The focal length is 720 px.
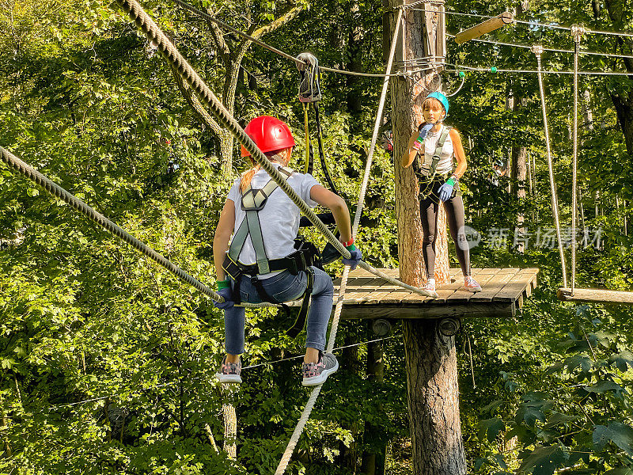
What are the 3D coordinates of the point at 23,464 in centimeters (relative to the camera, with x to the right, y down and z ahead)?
(-359, 278, 886)

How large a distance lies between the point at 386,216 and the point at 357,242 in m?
1.16

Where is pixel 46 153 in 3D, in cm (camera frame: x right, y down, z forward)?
(-360, -112, 964)

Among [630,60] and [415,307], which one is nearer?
[415,307]

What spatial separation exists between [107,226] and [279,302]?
3.72 feet

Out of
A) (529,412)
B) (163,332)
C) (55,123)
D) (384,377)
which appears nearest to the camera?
(529,412)

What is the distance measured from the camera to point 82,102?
9477mm

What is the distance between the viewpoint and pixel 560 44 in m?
11.4

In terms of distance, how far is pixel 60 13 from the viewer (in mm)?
9984

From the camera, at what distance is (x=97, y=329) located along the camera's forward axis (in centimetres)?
871

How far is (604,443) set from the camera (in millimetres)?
2727

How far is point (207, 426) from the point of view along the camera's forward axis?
962 cm

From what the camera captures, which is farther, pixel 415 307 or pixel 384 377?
pixel 384 377

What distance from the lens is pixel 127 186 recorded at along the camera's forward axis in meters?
9.55

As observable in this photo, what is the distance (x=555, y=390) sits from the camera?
5004 mm

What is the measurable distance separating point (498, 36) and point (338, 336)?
18.0ft

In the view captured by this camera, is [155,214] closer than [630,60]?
Yes

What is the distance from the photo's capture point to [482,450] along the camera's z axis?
47.8 feet

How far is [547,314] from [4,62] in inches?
393

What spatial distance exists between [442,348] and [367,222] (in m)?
7.03

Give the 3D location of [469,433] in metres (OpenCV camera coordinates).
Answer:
(3.16, 4.04, 14.91)

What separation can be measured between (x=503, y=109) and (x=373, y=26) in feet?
9.56

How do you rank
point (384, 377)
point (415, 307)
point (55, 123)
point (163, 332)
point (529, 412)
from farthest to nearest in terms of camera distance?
point (384, 377), point (55, 123), point (163, 332), point (415, 307), point (529, 412)
